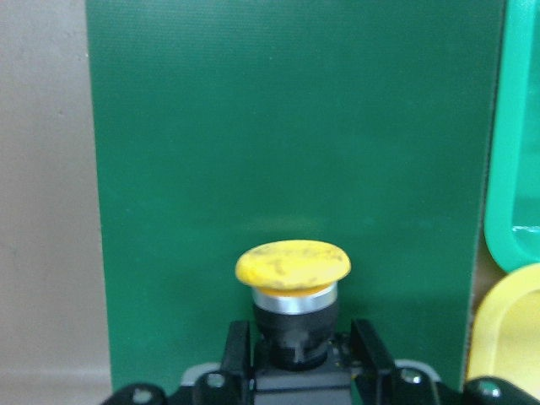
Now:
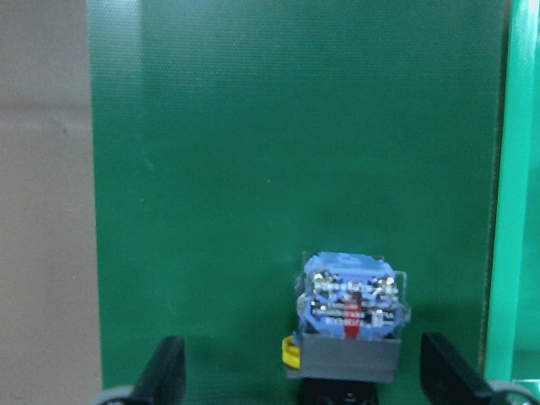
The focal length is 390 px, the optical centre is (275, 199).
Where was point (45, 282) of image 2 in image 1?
[31, 119]
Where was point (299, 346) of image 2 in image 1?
moved
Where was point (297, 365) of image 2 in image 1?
moved
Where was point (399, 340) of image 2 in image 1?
moved
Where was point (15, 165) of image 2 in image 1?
out of view
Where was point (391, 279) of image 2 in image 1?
moved
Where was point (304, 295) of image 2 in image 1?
moved
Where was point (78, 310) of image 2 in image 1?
[68, 151]
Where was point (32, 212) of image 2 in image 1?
[15, 42]
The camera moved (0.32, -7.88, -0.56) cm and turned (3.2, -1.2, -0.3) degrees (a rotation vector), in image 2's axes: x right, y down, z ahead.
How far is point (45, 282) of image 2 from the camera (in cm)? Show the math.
In image 1: (31, 119)
Lens distortion: small
Corrected for the turn = (31, 119) rotated by (-3.2, 1.2, 0.3) degrees = (45, 141)
Shift in y = 141 - 282 = -141 px
Pixels from centre = 141 - 199 = -58 px
Depth = (focal length * move down - pixels from centre * move ahead) / shift = (390 * (-7.88) - (-58) * (-0.56)) / (-141) = (-3073.2 - 32.48) / (-141) = -3105.68 / (-141) = 22.0 cm
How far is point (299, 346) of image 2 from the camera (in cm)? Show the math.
In image 1: it moved, so can't triangulate
Depth ~ 14.2 cm
